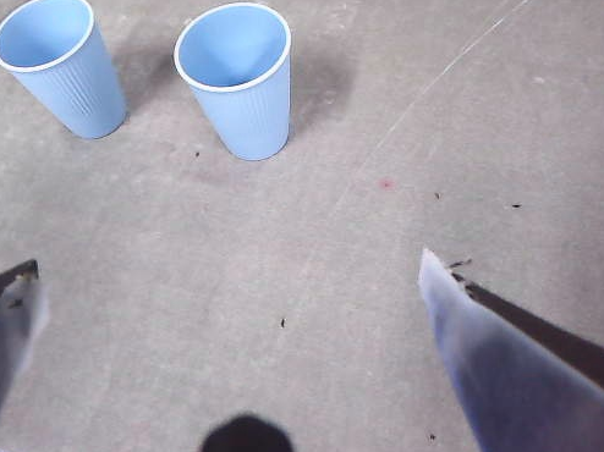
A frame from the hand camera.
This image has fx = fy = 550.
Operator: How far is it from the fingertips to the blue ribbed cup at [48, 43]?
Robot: 15.5 in
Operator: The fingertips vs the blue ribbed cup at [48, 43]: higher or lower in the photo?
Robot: lower
